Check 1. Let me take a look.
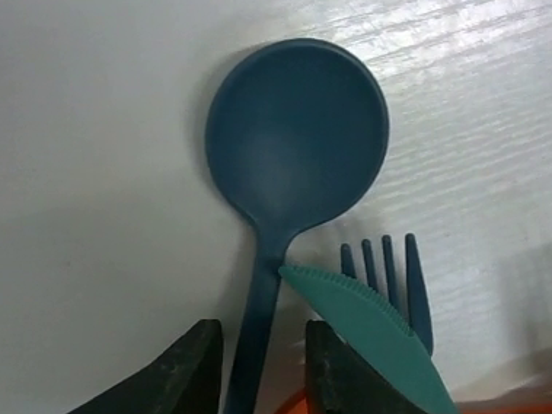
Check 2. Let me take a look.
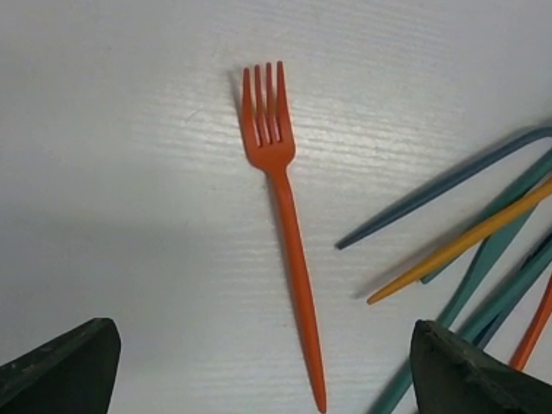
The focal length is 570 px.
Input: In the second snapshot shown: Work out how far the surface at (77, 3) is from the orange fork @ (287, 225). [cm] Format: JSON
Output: {"result_cm": 12.7}
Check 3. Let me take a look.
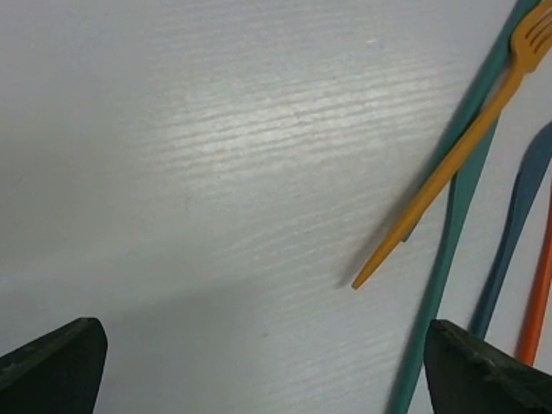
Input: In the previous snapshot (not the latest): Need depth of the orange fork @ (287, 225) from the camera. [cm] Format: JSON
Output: {"result_cm": 26.7}
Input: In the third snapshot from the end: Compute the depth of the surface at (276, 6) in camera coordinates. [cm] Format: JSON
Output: {"result_cm": 12.8}
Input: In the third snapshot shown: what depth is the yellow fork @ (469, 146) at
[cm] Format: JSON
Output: {"result_cm": 26.1}
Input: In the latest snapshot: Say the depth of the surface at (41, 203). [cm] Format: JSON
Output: {"result_cm": 22.2}
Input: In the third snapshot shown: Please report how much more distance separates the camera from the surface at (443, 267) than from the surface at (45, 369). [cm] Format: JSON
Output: {"result_cm": 16.0}
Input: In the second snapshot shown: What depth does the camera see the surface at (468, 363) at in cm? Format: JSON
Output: {"result_cm": 10.5}
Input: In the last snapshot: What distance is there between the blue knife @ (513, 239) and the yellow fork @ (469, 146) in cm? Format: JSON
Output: {"result_cm": 5.6}
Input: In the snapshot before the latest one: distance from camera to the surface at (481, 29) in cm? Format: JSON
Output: {"result_cm": 28.7}
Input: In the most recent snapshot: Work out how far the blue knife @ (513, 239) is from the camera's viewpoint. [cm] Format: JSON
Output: {"result_cm": 28.1}
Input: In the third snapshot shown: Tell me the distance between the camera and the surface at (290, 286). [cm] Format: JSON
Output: {"result_cm": 25.2}
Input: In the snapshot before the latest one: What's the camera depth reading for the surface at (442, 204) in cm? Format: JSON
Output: {"result_cm": 29.4}
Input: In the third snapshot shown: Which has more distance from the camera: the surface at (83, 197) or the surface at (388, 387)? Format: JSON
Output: {"result": "surface at (388, 387)"}
